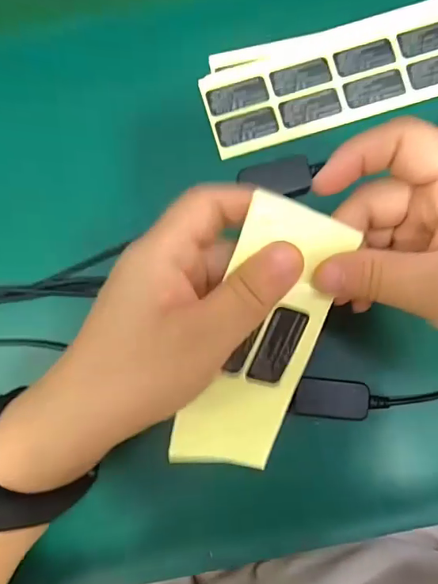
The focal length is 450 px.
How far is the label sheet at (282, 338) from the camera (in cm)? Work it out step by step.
Edge pixels: (304, 205), (213, 463)
Physical size ≈ 11.9 cm
Size in pixels = √((304 - 213)² + (463 - 205)²) = 274 px
Distance = focal length × physical size / size in pixels = 450 × 11.9 / 274 = 19.5 cm
